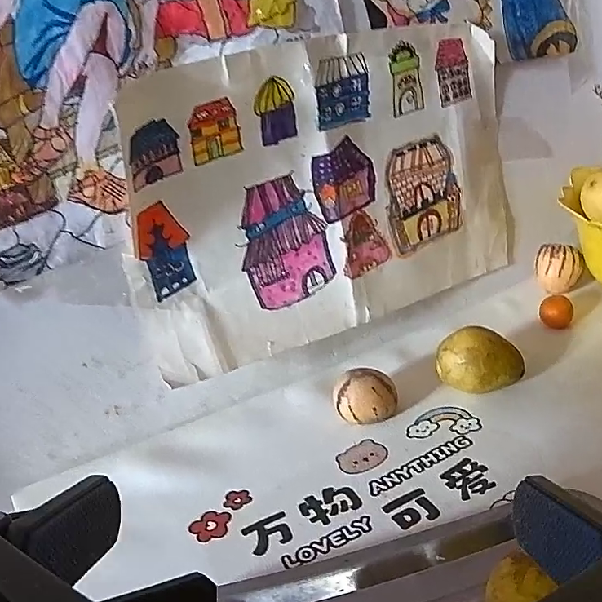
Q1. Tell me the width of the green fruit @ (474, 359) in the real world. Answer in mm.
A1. 72

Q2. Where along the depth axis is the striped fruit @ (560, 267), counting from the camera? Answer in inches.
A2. 22.8

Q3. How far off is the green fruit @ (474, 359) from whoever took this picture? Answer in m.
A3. 0.469

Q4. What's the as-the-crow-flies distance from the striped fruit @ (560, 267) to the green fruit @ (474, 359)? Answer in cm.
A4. 18.7

